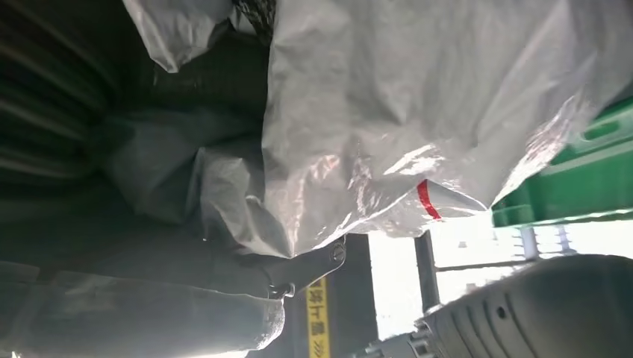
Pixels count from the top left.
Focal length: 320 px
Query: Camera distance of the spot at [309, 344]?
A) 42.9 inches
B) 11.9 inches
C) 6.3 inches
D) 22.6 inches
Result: B) 11.9 inches
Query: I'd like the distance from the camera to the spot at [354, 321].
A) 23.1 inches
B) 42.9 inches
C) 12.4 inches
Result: C) 12.4 inches
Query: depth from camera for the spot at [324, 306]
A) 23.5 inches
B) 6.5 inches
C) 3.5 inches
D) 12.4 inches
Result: D) 12.4 inches
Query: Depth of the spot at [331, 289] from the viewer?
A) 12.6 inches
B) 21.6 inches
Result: A) 12.6 inches
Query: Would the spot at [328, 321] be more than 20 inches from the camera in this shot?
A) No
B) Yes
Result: A) No
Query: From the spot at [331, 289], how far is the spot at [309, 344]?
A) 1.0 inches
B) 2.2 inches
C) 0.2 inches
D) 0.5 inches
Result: B) 2.2 inches
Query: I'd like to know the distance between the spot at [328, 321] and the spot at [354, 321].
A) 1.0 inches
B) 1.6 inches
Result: A) 1.0 inches
